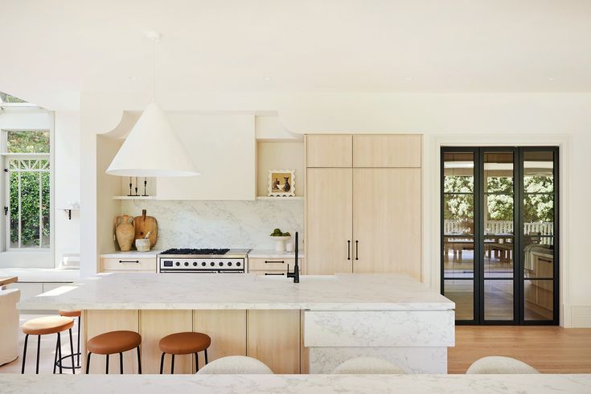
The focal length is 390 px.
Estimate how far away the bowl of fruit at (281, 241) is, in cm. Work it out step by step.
Edges: (279, 228), (279, 252)
Real span ≈ 30.4 cm
Span in the image = 252 − 228 = 24 px
Distance from the camera = focal length × real span / span in the image = 390 × 30.4 / 24 = 494.0 cm
